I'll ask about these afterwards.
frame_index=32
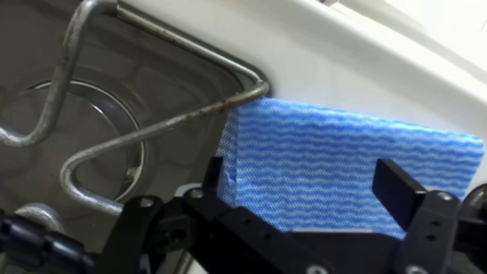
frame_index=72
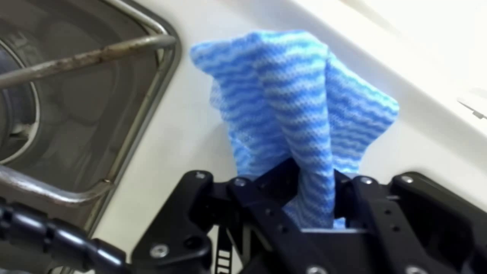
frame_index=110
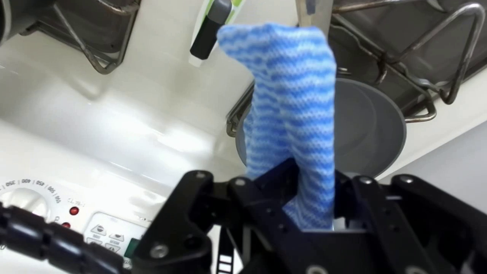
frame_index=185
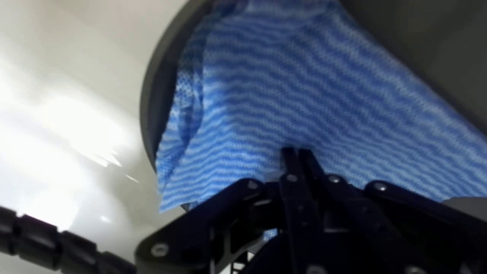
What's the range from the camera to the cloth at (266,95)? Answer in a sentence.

Seen from the camera, the cloth at (266,95) lies at a depth of 6 inches.

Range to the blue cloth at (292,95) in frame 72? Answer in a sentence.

Seen from the camera, the blue cloth at (292,95) in frame 72 lies at a depth of 5 inches.

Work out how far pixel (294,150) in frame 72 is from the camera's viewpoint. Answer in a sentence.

Along the camera's viewing axis, pixel (294,150) in frame 72 is 5 inches out.

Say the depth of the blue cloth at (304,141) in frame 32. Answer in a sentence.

The distance between the lens and the blue cloth at (304,141) in frame 32 is 7 inches.

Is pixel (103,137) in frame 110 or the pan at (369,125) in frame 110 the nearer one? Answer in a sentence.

Depth-wise, of pixel (103,137) in frame 110 and the pan at (369,125) in frame 110, the nearer is the pan at (369,125) in frame 110.

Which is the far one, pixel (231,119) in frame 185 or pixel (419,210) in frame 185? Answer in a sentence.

As for pixel (231,119) in frame 185 and pixel (419,210) in frame 185, the farther away is pixel (231,119) in frame 185.

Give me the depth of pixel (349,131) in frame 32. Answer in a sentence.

The camera is separated from pixel (349,131) in frame 32 by 7 inches.

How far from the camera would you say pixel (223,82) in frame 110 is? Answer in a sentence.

Looking through the camera, pixel (223,82) in frame 110 is about 16 inches away.

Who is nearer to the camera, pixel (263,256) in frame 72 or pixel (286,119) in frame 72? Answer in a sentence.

For pixel (263,256) in frame 72 versus pixel (286,119) in frame 72, closer to the camera is pixel (263,256) in frame 72.

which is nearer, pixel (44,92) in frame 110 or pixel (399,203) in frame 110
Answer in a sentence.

Checking pixel (44,92) in frame 110 against pixel (399,203) in frame 110, the one with less depth is pixel (399,203) in frame 110.

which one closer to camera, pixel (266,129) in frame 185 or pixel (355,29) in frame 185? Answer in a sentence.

Looking at pixel (266,129) in frame 185 and pixel (355,29) in frame 185, the camera sits closer to pixel (355,29) in frame 185.

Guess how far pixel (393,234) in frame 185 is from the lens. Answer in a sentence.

Pixel (393,234) in frame 185 sits 3 inches from the camera.

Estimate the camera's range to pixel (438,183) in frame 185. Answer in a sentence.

Pixel (438,183) in frame 185 lies at roughly 6 inches from the camera.

